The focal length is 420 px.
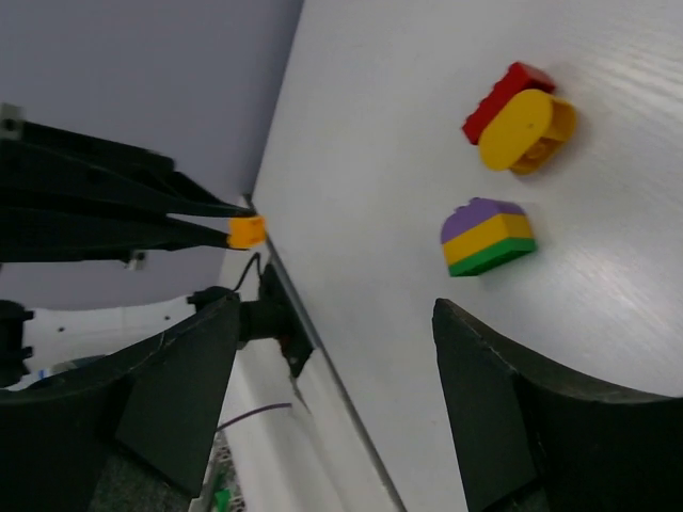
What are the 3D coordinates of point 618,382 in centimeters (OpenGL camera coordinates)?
(17.2, -8.3, -26.6)

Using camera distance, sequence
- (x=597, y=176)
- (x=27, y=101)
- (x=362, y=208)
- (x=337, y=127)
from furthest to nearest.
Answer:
(x=27, y=101) → (x=337, y=127) → (x=362, y=208) → (x=597, y=176)

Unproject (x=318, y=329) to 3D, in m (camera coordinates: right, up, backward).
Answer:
(-0.045, -0.107, -0.599)

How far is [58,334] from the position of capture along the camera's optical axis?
49.8cm

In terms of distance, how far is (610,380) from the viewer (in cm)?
27.0

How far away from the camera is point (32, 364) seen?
486mm

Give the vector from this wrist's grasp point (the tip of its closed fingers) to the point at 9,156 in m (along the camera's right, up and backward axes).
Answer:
(-0.152, 0.064, -0.042)

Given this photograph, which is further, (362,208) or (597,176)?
(362,208)

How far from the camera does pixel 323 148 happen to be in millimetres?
582

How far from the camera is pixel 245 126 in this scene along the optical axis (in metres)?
0.766

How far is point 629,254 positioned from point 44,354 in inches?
23.43

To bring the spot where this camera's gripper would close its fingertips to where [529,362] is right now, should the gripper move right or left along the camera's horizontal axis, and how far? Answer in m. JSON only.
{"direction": "right", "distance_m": 0.043}

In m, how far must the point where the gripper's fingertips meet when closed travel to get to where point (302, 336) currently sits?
0.486

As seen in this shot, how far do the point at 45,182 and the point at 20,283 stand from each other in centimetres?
73.9

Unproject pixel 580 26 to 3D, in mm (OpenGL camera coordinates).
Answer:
(157, 156, -283)

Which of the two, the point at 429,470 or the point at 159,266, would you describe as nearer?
the point at 429,470

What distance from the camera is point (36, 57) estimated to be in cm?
57.5

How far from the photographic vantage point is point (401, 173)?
444 millimetres

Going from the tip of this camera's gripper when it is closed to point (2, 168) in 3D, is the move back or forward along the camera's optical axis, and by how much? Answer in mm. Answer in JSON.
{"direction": "forward", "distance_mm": 41}

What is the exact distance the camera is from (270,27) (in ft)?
2.214

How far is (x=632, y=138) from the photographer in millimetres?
257

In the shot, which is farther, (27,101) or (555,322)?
(27,101)

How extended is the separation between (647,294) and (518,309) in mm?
92

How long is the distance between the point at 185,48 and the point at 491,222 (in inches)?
22.61

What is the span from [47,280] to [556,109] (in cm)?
88.9

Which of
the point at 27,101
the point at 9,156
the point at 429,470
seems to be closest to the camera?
the point at 9,156

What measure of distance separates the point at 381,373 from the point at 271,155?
444mm
